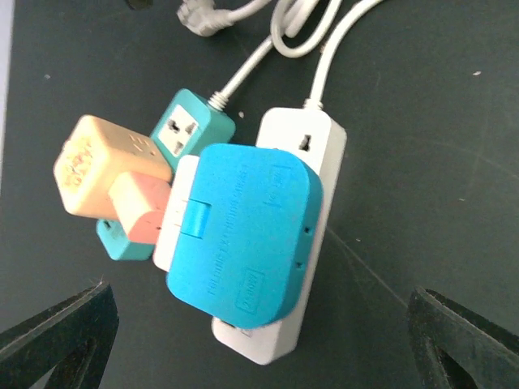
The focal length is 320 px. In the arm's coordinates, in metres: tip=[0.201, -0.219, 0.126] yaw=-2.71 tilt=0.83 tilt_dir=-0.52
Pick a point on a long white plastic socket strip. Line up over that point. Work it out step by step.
Long white plastic socket strip: pixel (312, 155)
Going straight down, the gripper lands at: (280, 302)
Error right in the picture: about -0.019 m, ignoring height (the point only appears right of the landing spot because of the viewpoint)
Error up in the picture: about 0.076 m
Picture right, in the arm's axes = (cos(yaw), sin(yaw)) = (cos(-2.71), sin(-2.71)) = (-0.908, -0.418)
Picture up, in the arm's axes = (-sin(yaw), cos(yaw)) = (0.418, -0.908)
Move = error right * picture right + error up * picture up = -0.019 * (-0.908, -0.418) + 0.076 * (0.418, -0.908) = (0.049, -0.061) m
Target = tip + move = (0.201, -0.219) + (0.049, -0.061) = (0.250, -0.280) m
Length of the move = sqrt(0.049^2 + (-0.061)^2) = 0.078 m
Lined up before moving (within 0.02 m)? 0.078 >= 0.02, so no
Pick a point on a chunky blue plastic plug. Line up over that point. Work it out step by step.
Chunky blue plastic plug: pixel (244, 235)
Going straight down, the gripper lands at: (280, 302)
Error right in the picture: about -0.014 m
Error up in the picture: about 0.023 m
Picture right, in the arm's axes = (cos(yaw), sin(yaw)) = (cos(-2.71), sin(-2.71)) = (-0.908, -0.418)
Picture up, in the arm's axes = (-sin(yaw), cos(yaw)) = (0.418, -0.908)
Move = error right * picture right + error up * picture up = -0.014 * (-0.908, -0.418) + 0.023 * (0.418, -0.908) = (0.022, -0.015) m
Target = tip + move = (0.201, -0.219) + (0.022, -0.015) = (0.223, -0.234) m
Length of the move = sqrt(0.022^2 + (-0.015)^2) = 0.027 m
Lined up before moving (within 0.02 m)? 0.027 >= 0.02, so no
